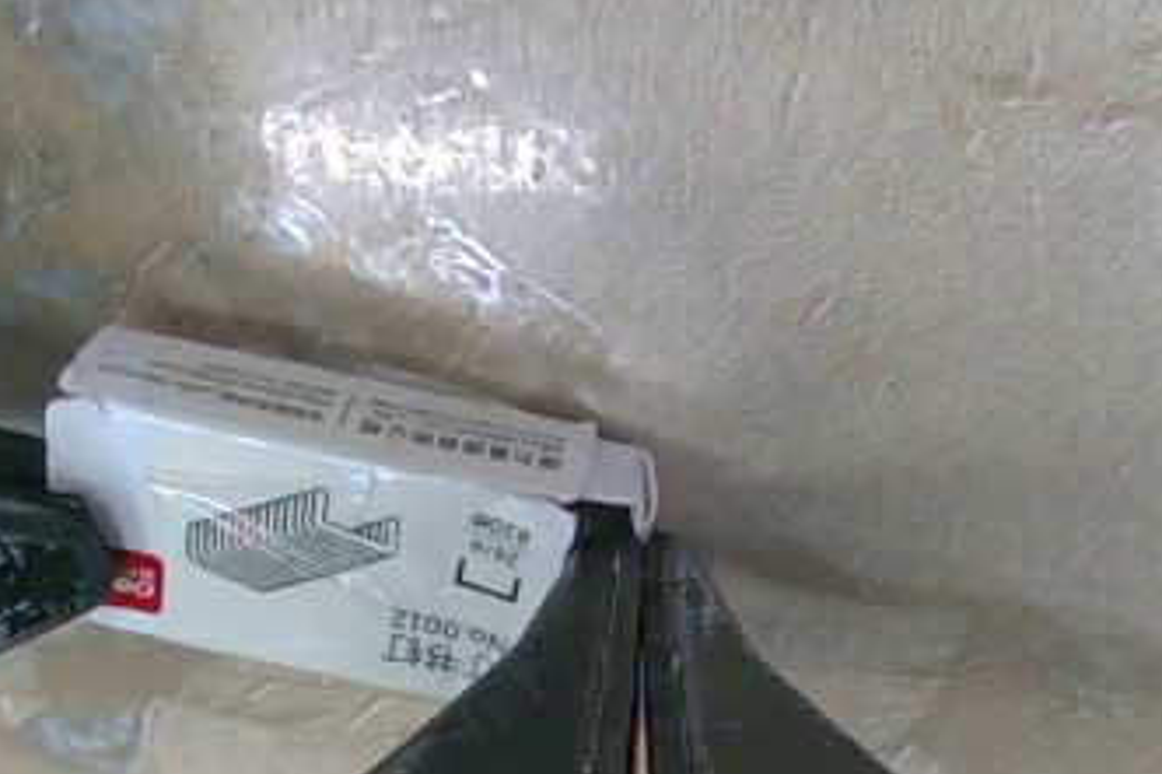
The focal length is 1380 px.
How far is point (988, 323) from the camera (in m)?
0.14
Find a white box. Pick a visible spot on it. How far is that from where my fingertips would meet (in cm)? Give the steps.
Where the fingertips would meet: pixel (644, 569), depth ≈ 14.9 cm
White box: pixel (306, 520), depth ≈ 14.3 cm
Forward = object depth − fingertip depth = 14.3 − 14.9 = -0.6 cm
Right of the fingertips ≈ -3.5 cm
Down from the fingertips ≈ -0.6 cm
Total distance = √(forward² + right² + down²) = √((-0.6)² + (-3.5)² + (-0.6)²) = 3.6 cm
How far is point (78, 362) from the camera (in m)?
0.14
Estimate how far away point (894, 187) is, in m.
0.14
